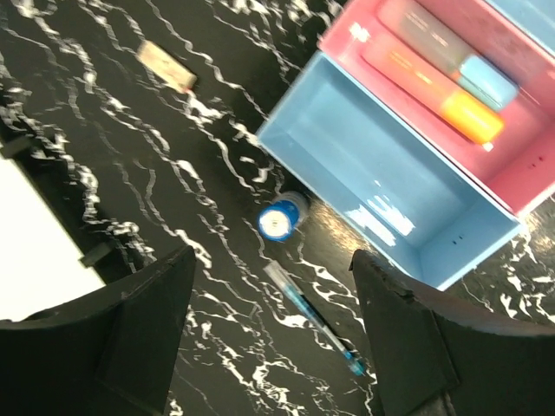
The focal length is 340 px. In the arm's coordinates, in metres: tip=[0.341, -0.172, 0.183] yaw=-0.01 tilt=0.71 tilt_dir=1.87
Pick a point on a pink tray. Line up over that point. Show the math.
Pink tray: pixel (515, 171)
Spot straight below the gripper: (323, 197)
Gap right in the image: about 0.145 m
Gap up in the image: about 0.031 m
Image right, in the arm's axes = (cos(yaw), sin(yaw)) = (cos(-0.01), sin(-0.01)) = (1.000, -0.010)
Image up, in the arm's axes = (-sin(yaw), cos(yaw)) = (0.010, 1.000)
Move = gap right * image right + gap up * image up = 0.145 * (1.000, -0.010) + 0.031 * (0.010, 1.000) = (0.145, 0.030) m
Goal = tip + move = (0.341, -0.172) + (0.145, 0.030) = (0.486, -0.142) m
Length of the move = sqrt(0.145^2 + 0.030^2) = 0.148 m
Lined up to begin with (within 0.02 m)? 0.148 >= 0.02, so no
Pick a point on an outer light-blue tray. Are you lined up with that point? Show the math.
Outer light-blue tray: pixel (330, 132)
Spot straight below the gripper: (323, 197)
Gap right in the image: about 0.005 m
Gap up in the image: about 0.059 m
Image right, in the arm's axes = (cos(yaw), sin(yaw)) = (cos(-0.01), sin(-0.01)) = (1.000, -0.010)
Image up, in the arm's axes = (-sin(yaw), cos(yaw)) = (0.010, 1.000)
Move = gap right * image right + gap up * image up = 0.005 * (1.000, -0.010) + 0.059 * (0.010, 1.000) = (0.006, 0.059) m
Goal = tip + move = (0.341, -0.172) + (0.006, 0.059) = (0.347, -0.113) m
Length of the move = sqrt(0.006^2 + 0.059^2) = 0.059 m
Lined up (within 0.02 m)? 0.059 >= 0.02, so no
